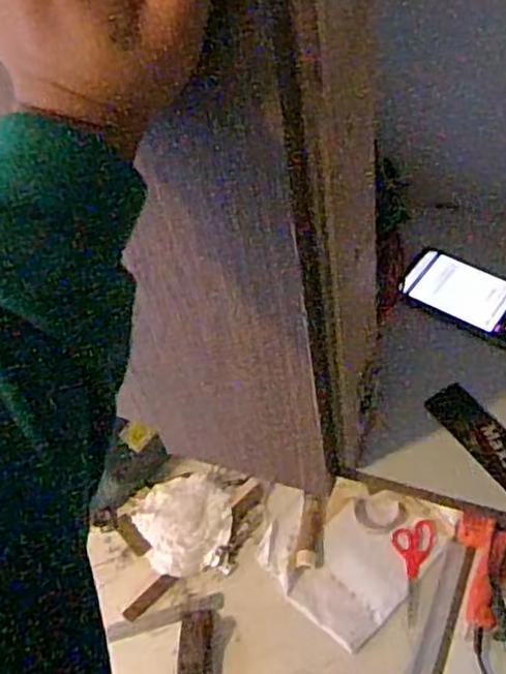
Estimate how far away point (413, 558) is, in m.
1.146
